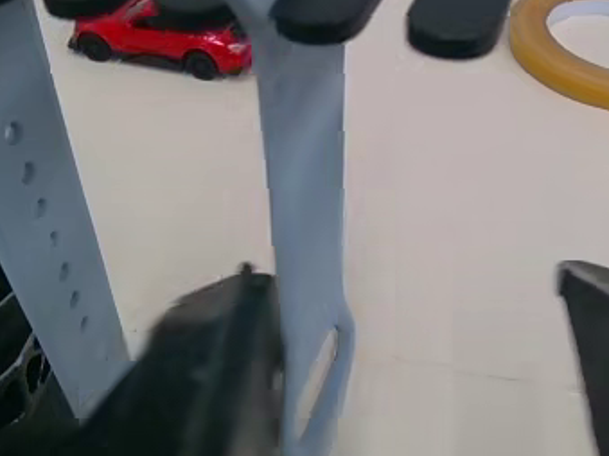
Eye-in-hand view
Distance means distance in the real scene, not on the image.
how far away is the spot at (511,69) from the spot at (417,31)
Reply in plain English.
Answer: The segment joining the spot at (417,31) and the spot at (511,69) has a length of 32 centimetres.
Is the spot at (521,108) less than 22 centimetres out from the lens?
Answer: No
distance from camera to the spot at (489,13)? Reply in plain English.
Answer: In camera coordinates, the spot at (489,13) has a depth of 6 centimetres.
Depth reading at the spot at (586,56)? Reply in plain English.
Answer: From the lens, the spot at (586,56) is about 36 centimetres away.
